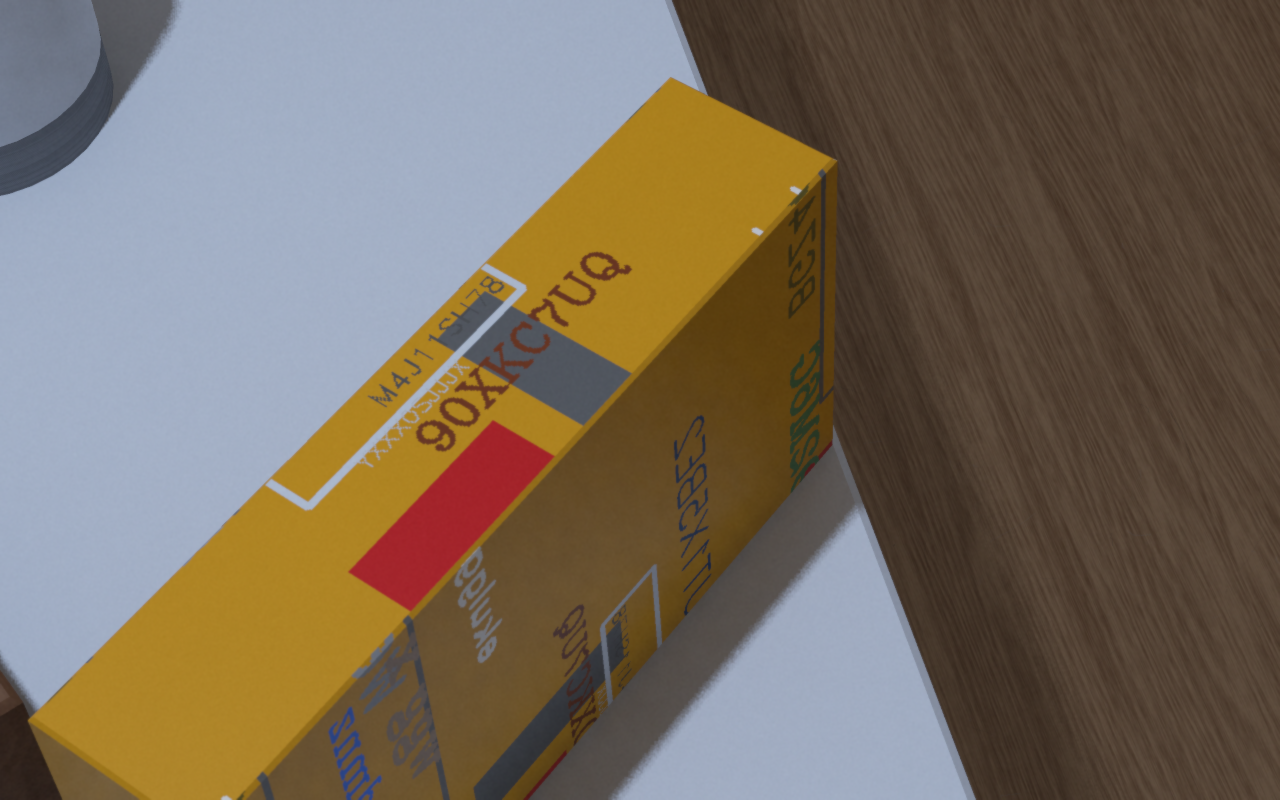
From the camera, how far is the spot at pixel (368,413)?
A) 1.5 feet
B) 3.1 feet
A)
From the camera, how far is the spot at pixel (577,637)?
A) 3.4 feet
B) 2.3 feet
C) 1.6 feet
C)
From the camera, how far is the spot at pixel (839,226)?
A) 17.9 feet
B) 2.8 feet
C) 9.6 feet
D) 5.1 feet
D)
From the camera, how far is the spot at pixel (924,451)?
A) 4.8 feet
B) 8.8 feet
A)
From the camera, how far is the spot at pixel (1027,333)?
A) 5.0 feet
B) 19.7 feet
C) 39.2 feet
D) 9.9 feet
A)
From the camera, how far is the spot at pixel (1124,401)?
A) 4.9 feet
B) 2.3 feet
A)
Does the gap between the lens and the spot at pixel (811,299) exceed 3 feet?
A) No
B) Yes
A)
